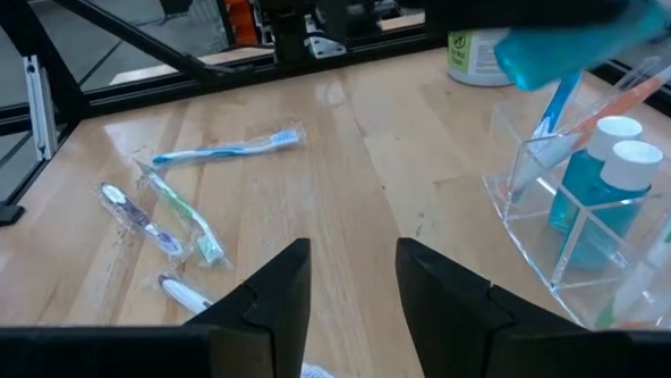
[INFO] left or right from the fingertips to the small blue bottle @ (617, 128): right
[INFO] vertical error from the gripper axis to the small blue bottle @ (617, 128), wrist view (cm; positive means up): 1.4
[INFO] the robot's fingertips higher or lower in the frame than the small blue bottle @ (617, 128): lower
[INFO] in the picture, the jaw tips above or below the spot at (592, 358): above
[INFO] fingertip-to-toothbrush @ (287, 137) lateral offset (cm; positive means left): 4.6
